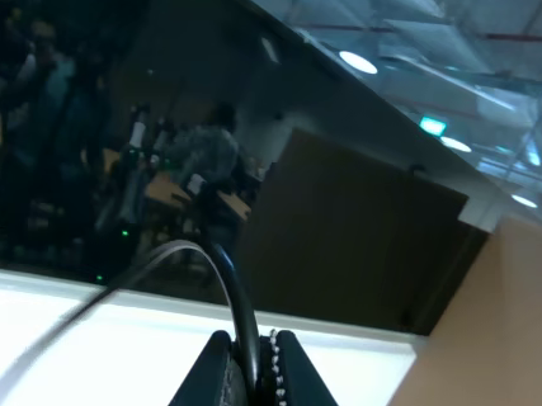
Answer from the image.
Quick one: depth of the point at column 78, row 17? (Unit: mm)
Close to 451 mm.
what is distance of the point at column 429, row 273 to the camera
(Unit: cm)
Maybe 101.9 cm.
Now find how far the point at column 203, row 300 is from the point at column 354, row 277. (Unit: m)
About 0.349 m, straight-line.
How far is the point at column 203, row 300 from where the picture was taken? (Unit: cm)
Close to 67.8 cm.
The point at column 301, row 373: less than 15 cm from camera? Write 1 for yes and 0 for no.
1
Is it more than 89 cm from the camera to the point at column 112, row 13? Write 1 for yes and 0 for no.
0
